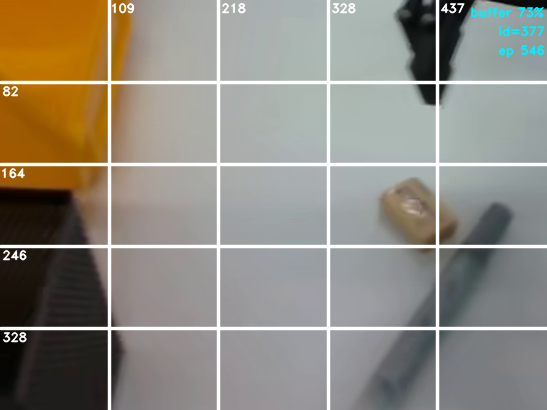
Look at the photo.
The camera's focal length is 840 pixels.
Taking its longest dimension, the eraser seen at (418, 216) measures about 4 centimeters.
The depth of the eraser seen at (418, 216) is 40 centimeters.
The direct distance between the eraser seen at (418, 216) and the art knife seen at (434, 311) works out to 5 centimeters.
